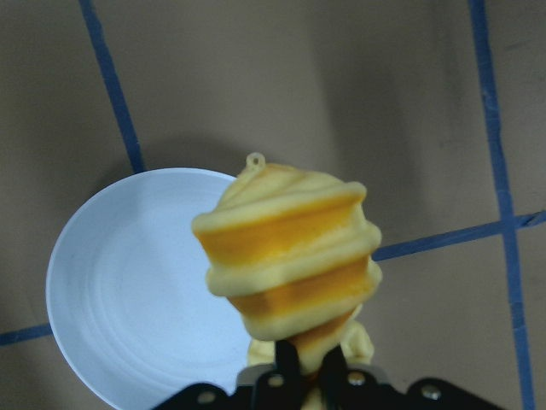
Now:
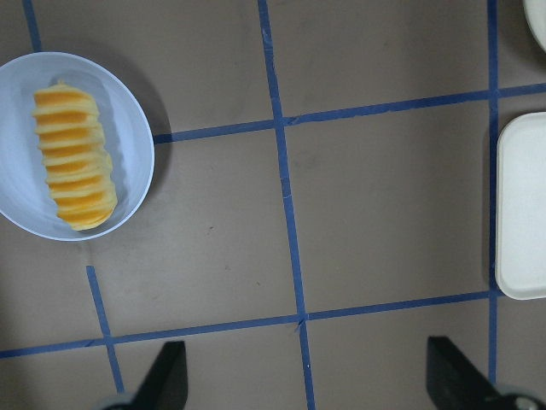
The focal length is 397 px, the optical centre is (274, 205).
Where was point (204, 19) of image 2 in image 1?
[392, 86]
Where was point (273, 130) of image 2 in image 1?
[499, 236]
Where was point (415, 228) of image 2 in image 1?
out of view
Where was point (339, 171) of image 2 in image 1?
out of view
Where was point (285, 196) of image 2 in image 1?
[516, 328]
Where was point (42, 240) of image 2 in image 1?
out of view
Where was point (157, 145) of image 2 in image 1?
hidden
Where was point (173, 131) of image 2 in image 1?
hidden
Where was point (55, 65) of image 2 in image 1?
[172, 184]
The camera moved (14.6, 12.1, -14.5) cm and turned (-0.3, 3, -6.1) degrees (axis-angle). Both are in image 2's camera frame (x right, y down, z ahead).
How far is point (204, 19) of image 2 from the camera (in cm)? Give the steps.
Same point in image 1: (392, 86)
Lens distortion: small
Corrected for the turn = (392, 86) rotated by (0.3, -3, 6.1) degrees = (382, 97)
Shift in x = 382 - 204 = 178 px
Pixels from centre = 382 - 274 = 108 px
Depth = (focal length * move right - pixels from centre * move ahead) / shift = (397 * 14.6 - 108 * (-14.5)) / 178 = (5796.2 - (-1566)) / 178 = 7362.2 / 178 = 41.4 cm
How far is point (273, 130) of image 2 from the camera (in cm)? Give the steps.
Same point in image 1: (499, 236)
Lens distortion: small
Corrected for the turn = (499, 236) rotated by (0.3, -3, 6.1) degrees = (468, 255)
Shift in x = 468 - 273 = 195 px
Pixels from centre = 468 - 274 = 194 px
Depth = (focal length * move right - pixels from centre * move ahead) / shift = (397 * 14.6 - 194 * (-14.5)) / 195 = (5796.2 - (-2813)) / 195 = 8609.2 / 195 = 44.1 cm
